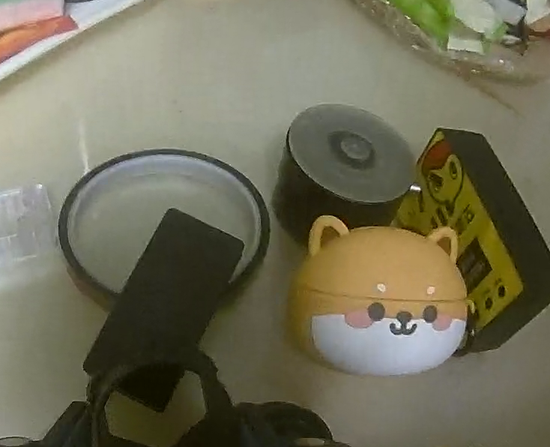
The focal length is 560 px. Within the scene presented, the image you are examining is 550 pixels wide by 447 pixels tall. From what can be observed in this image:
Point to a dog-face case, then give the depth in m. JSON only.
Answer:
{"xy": [381, 306], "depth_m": 0.185}

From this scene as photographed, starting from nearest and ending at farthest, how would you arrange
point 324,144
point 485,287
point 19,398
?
point 19,398
point 485,287
point 324,144

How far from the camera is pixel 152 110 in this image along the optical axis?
0.29 meters

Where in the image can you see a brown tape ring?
(261, 216)

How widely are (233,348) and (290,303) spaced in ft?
0.11

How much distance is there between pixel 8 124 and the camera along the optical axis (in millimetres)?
260

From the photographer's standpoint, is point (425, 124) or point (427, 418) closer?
point (427, 418)

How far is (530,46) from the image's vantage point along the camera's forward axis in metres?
0.43

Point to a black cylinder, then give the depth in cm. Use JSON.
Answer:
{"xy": [344, 156], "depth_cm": 23.5}

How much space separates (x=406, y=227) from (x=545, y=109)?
220mm

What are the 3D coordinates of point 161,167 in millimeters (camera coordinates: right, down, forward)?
(-53, -27, 258)

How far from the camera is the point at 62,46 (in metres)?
0.31

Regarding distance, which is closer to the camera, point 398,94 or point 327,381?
point 327,381

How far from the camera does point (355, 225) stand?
23.2cm

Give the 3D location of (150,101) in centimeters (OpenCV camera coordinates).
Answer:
(-6.5, -6.7, 29.3)

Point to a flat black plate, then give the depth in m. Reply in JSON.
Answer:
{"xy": [175, 283], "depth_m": 0.192}

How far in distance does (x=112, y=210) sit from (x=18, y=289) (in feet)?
0.18

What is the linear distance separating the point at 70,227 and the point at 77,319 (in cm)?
4.0

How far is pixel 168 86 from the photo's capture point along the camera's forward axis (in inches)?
11.98

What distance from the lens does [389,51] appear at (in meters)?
0.38

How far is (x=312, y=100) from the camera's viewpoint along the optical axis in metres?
0.32
